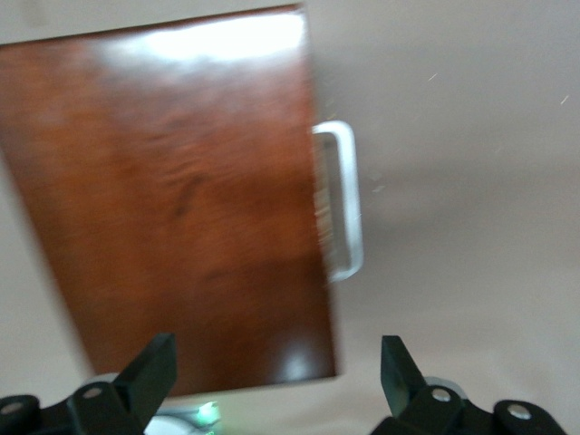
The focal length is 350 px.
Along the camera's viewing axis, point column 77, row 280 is 0.319 m out.
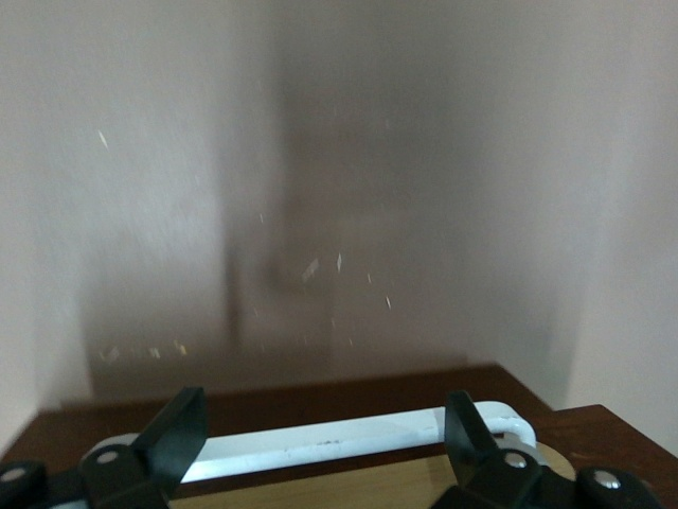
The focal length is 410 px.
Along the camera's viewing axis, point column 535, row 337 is 0.350 m out.
